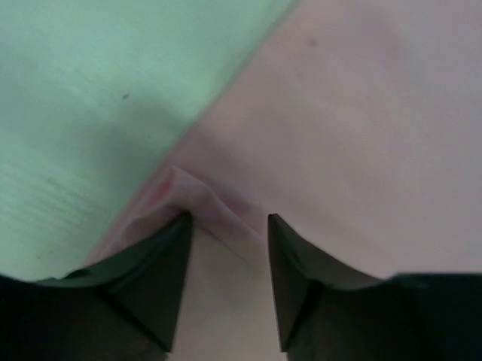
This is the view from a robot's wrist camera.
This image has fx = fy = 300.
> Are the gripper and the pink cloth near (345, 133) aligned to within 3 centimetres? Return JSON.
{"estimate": false}
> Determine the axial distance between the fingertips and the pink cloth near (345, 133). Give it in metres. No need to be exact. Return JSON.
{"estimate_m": 0.05}
